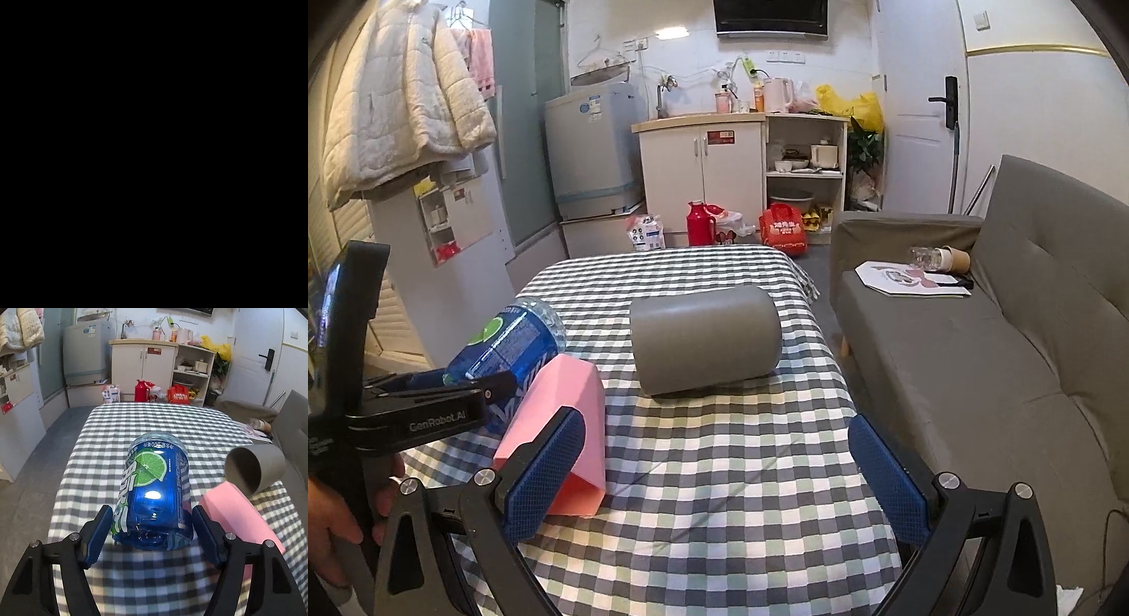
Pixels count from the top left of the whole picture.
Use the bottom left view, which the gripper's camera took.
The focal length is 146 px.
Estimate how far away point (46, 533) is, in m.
0.535
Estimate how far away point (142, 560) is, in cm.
12.2
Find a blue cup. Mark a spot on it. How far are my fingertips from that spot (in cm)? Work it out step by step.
Where the fingertips would meet: at (151, 508), depth ~ 13.1 cm
Blue cup: at (155, 495), depth ~ 10.0 cm
Forward = object depth - fingertip depth = 10.0 - 13.1 = -3.1 cm
Right of the fingertips ~ 0.3 cm
Down from the fingertips ~ -1.7 cm
Total distance = sqrt(forward**2 + right**2 + down**2) = sqrt((-3.1)**2 + 0.3**2 + (-1.7)**2) = 3.5 cm
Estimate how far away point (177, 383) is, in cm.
152.9
